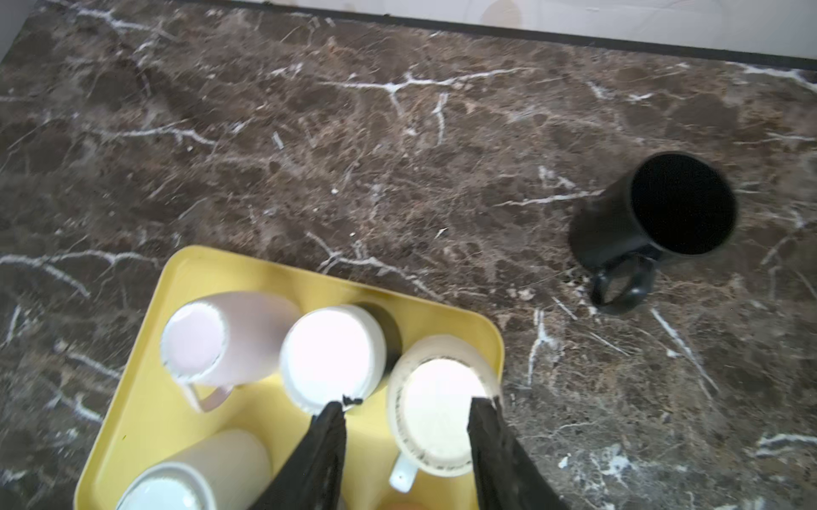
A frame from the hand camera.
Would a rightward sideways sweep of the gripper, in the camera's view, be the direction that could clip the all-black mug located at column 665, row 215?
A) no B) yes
B) yes

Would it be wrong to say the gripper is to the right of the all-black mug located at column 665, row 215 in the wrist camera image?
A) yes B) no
A) yes

